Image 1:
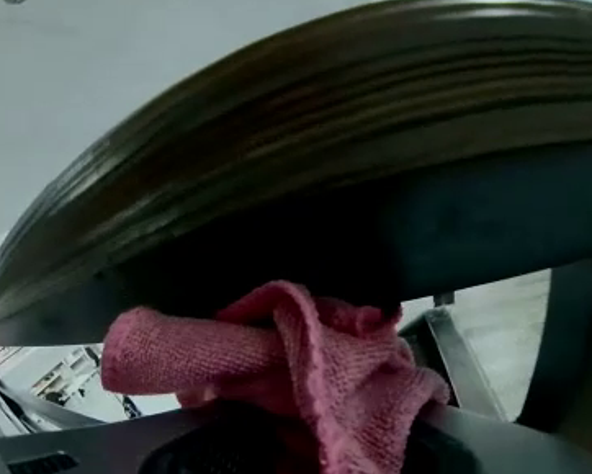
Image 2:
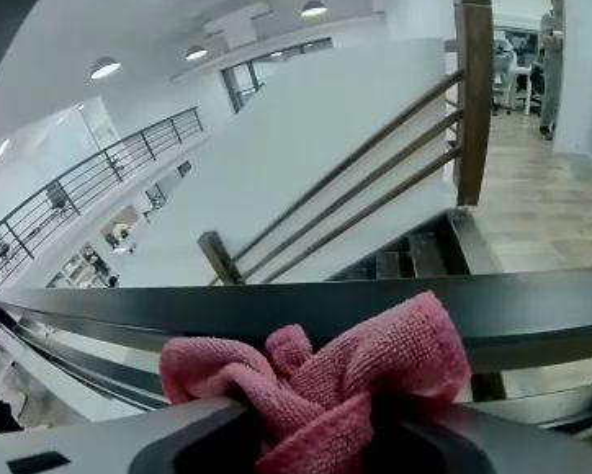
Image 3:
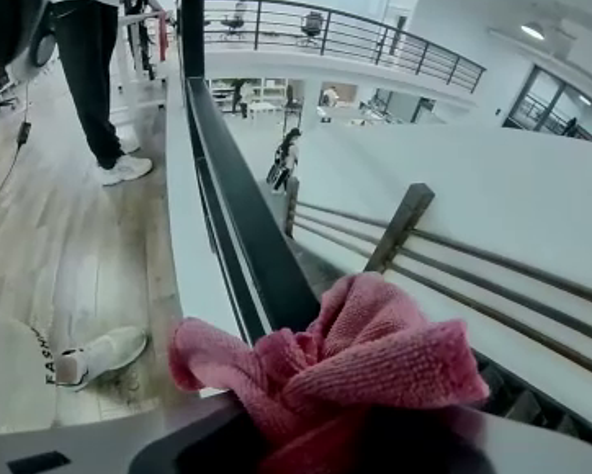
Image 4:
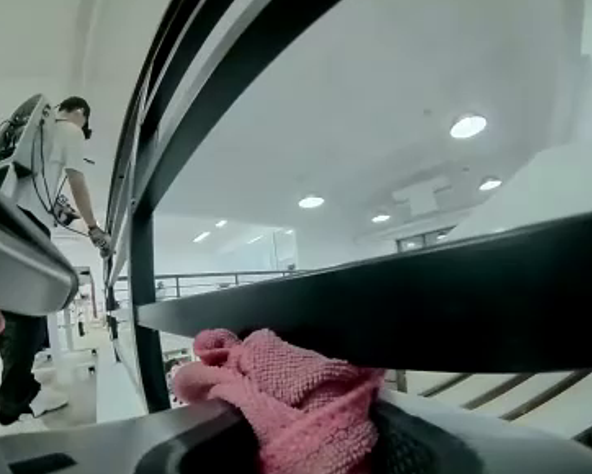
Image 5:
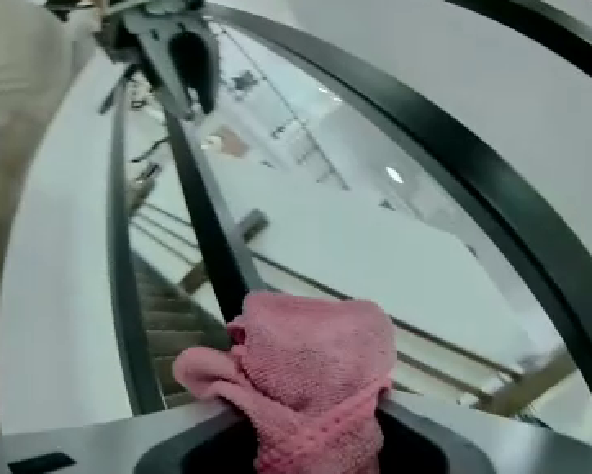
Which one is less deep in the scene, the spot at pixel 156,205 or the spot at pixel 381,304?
spot at pixel 381,304
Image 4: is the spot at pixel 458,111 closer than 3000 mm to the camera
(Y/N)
N
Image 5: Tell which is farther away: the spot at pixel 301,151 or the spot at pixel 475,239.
spot at pixel 301,151
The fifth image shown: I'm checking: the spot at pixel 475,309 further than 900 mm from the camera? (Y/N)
Y
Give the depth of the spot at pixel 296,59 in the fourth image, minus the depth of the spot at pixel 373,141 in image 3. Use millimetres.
1122
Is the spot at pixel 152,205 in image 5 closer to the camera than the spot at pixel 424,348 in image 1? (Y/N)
N
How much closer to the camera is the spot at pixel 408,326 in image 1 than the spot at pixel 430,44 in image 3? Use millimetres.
2973
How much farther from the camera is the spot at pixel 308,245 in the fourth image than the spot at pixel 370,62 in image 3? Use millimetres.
2501
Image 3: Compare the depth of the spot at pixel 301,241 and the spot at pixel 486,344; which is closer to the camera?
spot at pixel 486,344
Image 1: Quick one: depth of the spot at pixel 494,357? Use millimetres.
965
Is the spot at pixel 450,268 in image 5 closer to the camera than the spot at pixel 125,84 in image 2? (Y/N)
Y
